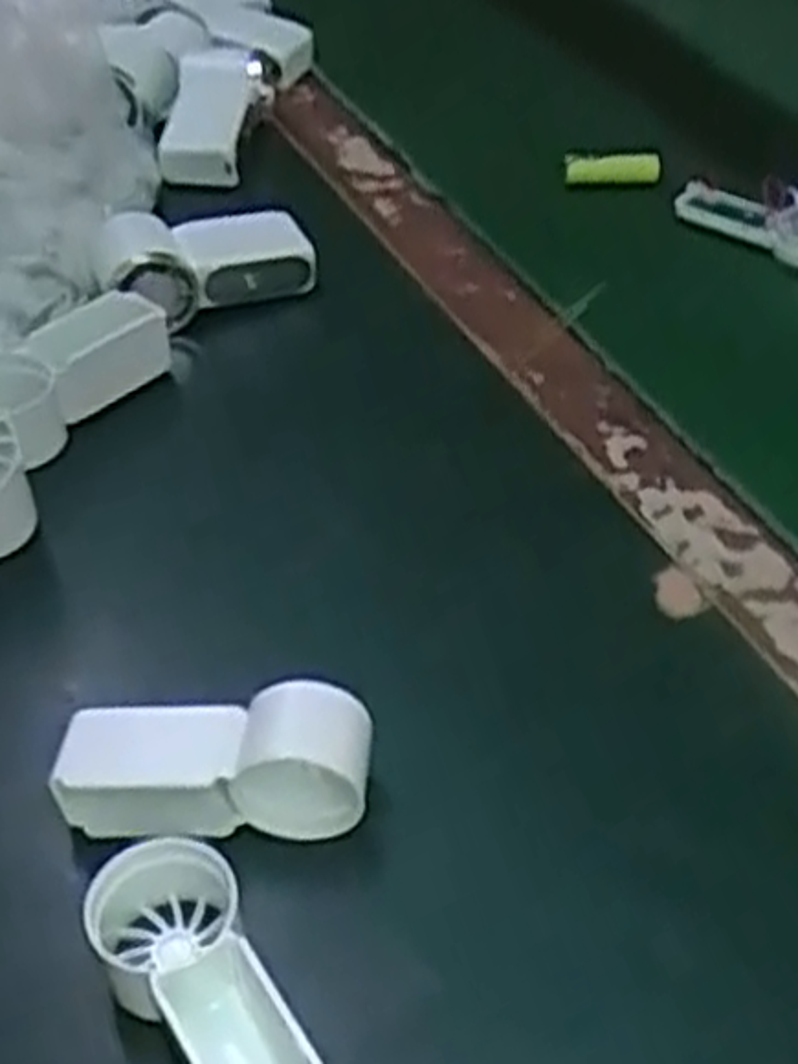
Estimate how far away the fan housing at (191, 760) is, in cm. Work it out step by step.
Opposite edges: (55, 758), (370, 760)
Physical span ~ 9.8 cm
Apparent span = sqrt((370 - 55)**2 + (760 - 758)**2) = 315 px
Focal length ~ 1360 px
Depth = focal length * physical span / apparent span = 1360 * 9.8 / 315 = 42.3 cm
